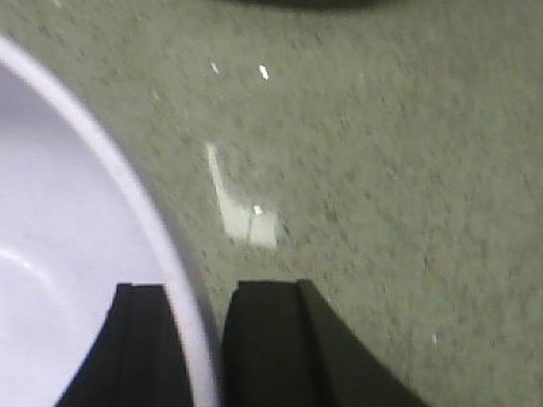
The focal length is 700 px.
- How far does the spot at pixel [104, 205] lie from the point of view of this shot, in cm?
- About 13.6 cm.
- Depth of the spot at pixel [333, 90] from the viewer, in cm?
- About 42.1 cm.
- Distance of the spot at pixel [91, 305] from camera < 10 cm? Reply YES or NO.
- NO.
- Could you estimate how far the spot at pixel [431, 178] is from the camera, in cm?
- About 39.0 cm.
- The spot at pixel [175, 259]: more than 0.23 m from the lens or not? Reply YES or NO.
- NO.
